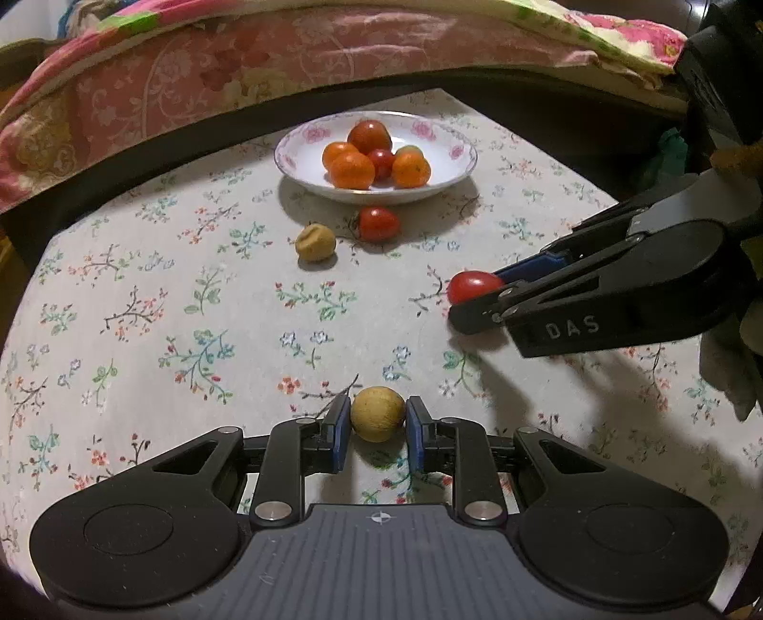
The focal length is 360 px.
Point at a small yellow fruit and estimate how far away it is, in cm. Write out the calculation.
Location: (376, 413)
Edges: (378, 386), (378, 442)
Apparent size = 442 - 386 = 56 px
True size ≈ 2.4 cm
Depth = focal length · true size / apparent size = 360 · 2.4 / 56 = 15.4 cm
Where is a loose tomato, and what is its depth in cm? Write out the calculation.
Location: (377, 223)
Edges: (356, 226), (400, 226)
Apparent size = 400 - 356 = 44 px
True size ≈ 3.1 cm
Depth = focal length · true size / apparent size = 360 · 3.1 / 44 = 25.4 cm
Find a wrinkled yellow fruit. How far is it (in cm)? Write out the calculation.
Location: (314, 243)
Edges: (294, 248), (336, 238)
Apparent size = √((336 - 294)² + (248 - 238)²) = 43 px
True size ≈ 2.8 cm
Depth = focal length · true size / apparent size = 360 · 2.8 / 43 = 23.4 cm
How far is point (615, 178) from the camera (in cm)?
84.1
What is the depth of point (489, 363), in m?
0.20
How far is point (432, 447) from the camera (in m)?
0.10
